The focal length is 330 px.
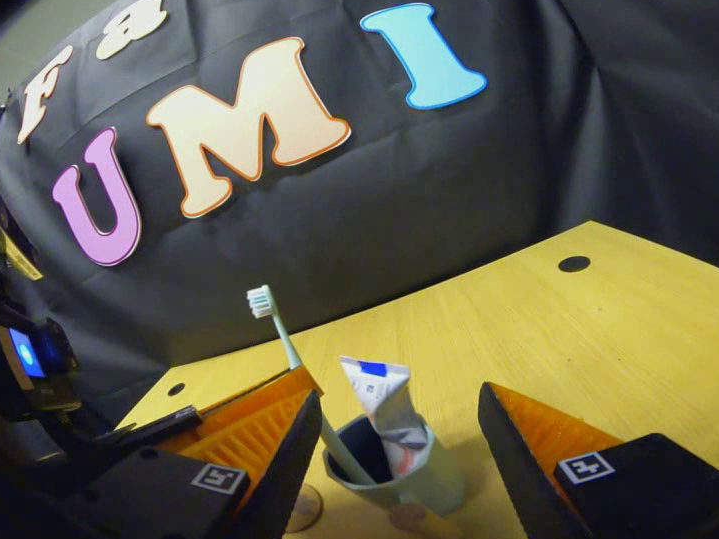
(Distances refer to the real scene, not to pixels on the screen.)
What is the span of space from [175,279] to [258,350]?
242 mm

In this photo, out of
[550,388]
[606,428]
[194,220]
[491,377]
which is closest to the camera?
[606,428]

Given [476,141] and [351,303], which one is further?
[351,303]

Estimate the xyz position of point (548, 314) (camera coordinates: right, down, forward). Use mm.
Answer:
(239, 68, 355)

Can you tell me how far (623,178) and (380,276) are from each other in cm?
60.2

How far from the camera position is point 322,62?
473mm

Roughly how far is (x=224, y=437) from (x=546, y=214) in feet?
2.14

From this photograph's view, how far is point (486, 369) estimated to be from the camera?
32.4 centimetres

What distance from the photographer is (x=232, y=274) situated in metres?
0.59

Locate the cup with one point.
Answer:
(403, 480)

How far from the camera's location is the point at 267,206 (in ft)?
1.80

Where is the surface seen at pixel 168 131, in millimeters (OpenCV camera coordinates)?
(-388, -299, 498)

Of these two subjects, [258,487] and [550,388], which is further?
[550,388]

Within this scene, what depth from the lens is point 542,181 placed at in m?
0.53

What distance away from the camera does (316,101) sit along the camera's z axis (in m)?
0.49

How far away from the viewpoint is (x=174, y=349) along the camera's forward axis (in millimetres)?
663

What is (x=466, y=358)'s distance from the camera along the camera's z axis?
35.8 cm

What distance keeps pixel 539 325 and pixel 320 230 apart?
396 mm
